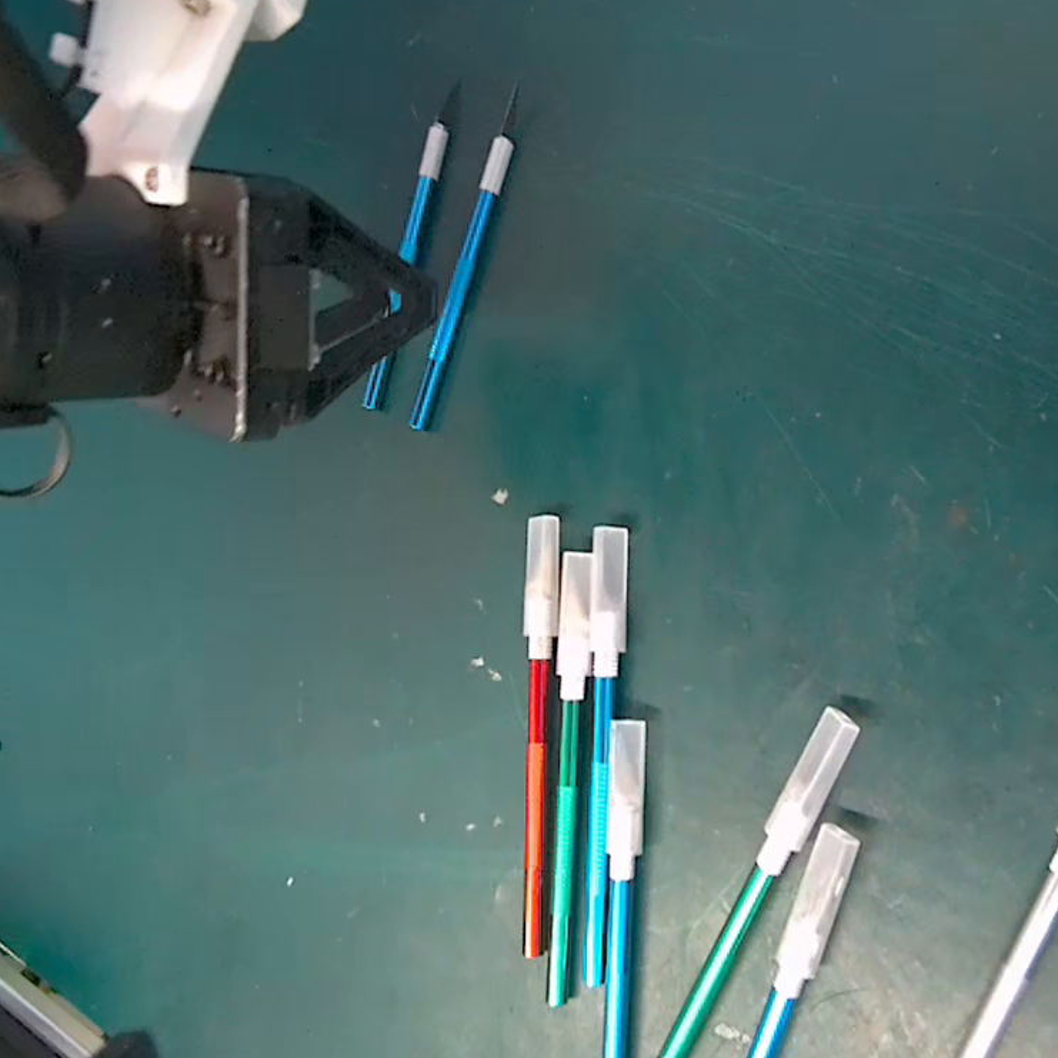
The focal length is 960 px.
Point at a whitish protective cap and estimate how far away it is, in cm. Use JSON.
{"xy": [830, 748], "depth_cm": 28.9}
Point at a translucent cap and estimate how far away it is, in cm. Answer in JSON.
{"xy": [610, 534], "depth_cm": 33.5}
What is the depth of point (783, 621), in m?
0.308
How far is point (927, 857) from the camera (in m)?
0.278
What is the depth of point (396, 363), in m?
0.402
